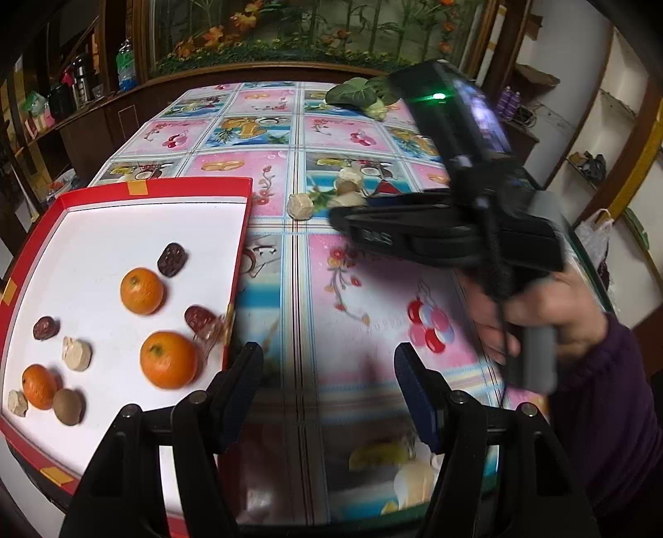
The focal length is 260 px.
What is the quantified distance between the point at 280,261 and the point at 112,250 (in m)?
0.16

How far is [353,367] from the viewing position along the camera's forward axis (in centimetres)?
15.5

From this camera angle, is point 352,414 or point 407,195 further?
point 407,195

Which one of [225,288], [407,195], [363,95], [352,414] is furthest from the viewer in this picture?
[363,95]

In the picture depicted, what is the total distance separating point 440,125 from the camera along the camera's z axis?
86mm

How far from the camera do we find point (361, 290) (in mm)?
190

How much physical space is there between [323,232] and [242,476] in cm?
19.4

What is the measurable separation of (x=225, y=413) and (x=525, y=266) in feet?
0.41

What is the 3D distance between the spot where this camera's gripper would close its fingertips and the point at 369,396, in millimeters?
47

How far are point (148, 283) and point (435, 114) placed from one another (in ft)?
0.60

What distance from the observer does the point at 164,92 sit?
2.734 feet

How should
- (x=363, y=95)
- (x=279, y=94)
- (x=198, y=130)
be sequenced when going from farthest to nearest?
(x=279, y=94), (x=363, y=95), (x=198, y=130)

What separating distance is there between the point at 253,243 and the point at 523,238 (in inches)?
7.31

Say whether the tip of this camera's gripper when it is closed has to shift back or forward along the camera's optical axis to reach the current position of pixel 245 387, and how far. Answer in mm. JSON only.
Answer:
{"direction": "back", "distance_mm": 40}

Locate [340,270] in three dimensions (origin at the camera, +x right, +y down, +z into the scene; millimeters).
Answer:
(9, -7, 198)

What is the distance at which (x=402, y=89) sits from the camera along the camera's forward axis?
88 mm

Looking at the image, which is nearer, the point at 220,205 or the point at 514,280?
the point at 514,280

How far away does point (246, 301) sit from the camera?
0.17 meters

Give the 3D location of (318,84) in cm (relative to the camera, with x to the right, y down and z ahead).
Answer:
(-2.3, -46.1, 47.2)

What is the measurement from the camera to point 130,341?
0.13 m

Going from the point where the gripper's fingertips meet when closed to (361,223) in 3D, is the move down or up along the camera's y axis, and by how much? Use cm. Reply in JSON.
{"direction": "up", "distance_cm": 6.4}

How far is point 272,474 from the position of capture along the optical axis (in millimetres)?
110

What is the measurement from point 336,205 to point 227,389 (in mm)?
174

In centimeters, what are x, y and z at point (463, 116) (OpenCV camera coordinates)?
(5.4, -6.6, 7.7)

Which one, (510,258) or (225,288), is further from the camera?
(225,288)

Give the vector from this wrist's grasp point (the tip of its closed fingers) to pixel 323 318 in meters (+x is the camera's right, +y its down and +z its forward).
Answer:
(-0.003, -0.008, 0.042)

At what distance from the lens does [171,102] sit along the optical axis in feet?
2.94
